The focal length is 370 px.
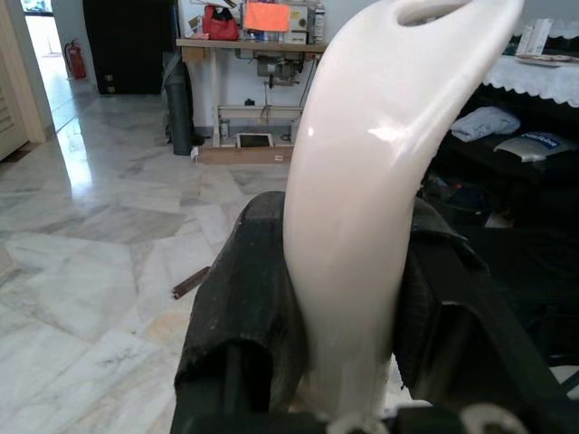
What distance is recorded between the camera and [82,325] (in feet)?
3.547

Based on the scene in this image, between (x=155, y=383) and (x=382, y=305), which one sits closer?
(x=382, y=305)

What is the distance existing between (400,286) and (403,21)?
0.046 metres

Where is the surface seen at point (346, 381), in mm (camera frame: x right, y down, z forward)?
(11, 32, 69)

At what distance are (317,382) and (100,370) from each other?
3.586ft

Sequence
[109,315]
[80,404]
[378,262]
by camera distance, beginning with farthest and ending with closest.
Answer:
[109,315] → [80,404] → [378,262]

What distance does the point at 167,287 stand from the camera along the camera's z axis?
125.4 cm

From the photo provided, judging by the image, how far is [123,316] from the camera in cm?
112.2

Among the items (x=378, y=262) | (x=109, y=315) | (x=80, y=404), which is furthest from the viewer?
(x=109, y=315)

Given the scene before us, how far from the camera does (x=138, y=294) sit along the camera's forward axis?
1.214 metres

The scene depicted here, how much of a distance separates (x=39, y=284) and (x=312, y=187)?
1.475m

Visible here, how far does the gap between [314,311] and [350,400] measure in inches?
0.99

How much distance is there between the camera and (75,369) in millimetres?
958

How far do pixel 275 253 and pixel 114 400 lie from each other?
1038 mm

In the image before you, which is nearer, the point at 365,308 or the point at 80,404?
the point at 365,308

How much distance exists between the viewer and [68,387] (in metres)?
0.916

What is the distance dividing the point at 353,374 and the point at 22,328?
4.293 feet

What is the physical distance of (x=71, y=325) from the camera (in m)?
1.079

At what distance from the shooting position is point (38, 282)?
1245 mm

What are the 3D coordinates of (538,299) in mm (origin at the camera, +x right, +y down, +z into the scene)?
(663, 233, 973)

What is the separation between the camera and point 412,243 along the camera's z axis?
0.219 feet

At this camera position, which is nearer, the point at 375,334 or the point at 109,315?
the point at 375,334

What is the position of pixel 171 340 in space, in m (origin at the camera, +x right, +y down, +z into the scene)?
(-0.342, 0.370, 1.056)
